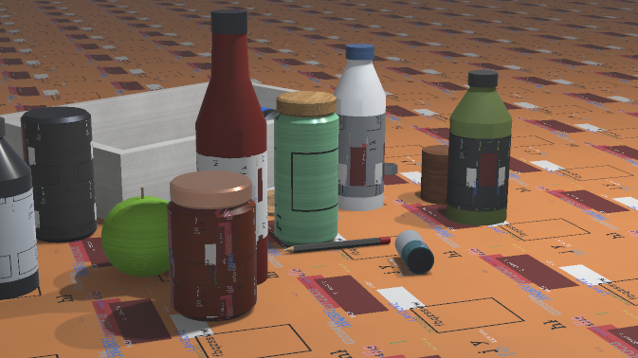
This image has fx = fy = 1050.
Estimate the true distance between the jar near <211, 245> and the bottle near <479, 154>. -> 14.0 inches
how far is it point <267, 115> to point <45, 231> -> 14.4 inches
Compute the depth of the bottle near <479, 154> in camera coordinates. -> 41.4 inches
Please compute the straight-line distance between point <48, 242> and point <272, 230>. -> 8.6 inches
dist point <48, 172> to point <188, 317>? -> 9.8 inches
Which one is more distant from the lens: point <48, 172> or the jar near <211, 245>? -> point <48, 172>
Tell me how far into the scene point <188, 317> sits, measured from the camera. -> 32.6 inches
